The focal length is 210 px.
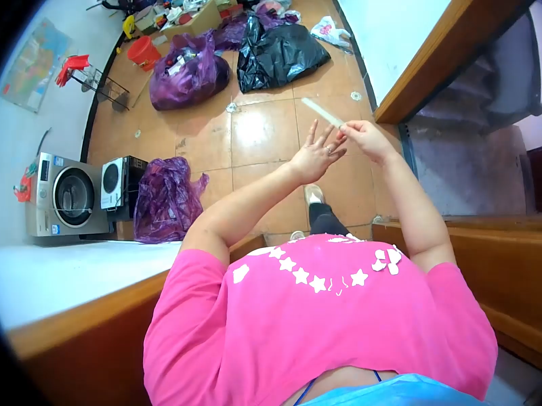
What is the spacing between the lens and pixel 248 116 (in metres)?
1.510

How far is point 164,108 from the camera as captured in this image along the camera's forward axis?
152.7cm

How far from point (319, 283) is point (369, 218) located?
124.4 centimetres

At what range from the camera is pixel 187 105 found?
5.045 ft

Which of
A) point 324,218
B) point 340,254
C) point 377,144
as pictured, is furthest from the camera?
point 324,218

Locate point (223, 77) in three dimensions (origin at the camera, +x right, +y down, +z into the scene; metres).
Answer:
(-0.414, -1.012, 1.452)

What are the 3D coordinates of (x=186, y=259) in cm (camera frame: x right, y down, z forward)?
(-12.2, 8.1, 27.3)

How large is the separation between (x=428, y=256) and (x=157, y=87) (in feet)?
5.898

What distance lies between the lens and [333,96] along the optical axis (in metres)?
1.410

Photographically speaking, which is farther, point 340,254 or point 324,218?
point 324,218

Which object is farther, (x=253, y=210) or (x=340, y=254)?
(x=253, y=210)

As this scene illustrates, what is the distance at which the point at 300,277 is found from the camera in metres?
0.250

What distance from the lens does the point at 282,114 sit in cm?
148.1

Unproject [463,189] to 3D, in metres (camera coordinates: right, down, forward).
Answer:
(1.686, -0.116, 1.248)

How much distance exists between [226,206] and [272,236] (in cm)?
108.8

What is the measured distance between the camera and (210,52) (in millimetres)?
1146

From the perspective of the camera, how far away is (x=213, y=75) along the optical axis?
1.322 m

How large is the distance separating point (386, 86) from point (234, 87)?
116.9cm

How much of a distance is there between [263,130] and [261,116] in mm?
122

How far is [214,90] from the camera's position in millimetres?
1452

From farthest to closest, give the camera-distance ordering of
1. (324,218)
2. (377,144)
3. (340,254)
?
(324,218), (377,144), (340,254)

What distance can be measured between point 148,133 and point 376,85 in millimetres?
1980

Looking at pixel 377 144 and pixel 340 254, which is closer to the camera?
pixel 340 254
